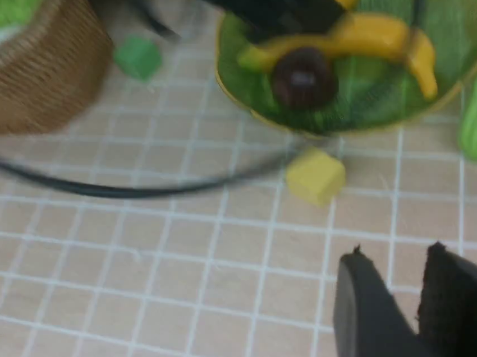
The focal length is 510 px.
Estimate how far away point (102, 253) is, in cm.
47.2
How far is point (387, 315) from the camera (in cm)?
8.7
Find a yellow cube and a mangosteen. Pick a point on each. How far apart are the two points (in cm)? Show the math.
Yellow cube: at (315, 177), depth ≈ 41.2 cm
Mangosteen: at (305, 81), depth ≈ 44.0 cm
Difference across the image ≈ 8.3 cm
Depth difference = 44.0 − 41.2 = 2.8 cm
Total distance = √(difference across the image² + depth difference²) = √(8.3² + 2.8²) = 8.8 cm
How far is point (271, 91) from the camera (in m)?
0.507
